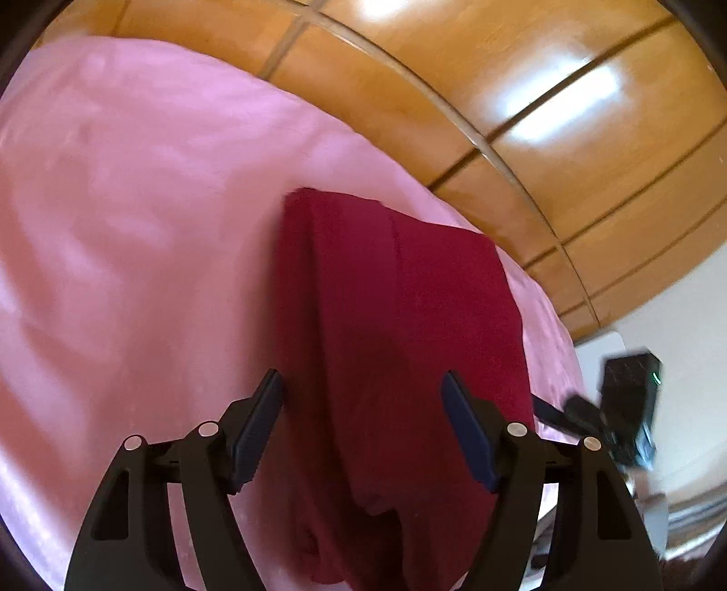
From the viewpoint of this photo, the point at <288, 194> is 226 mm away.
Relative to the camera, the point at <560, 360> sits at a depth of 636 mm.
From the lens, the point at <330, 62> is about 322 mm away.
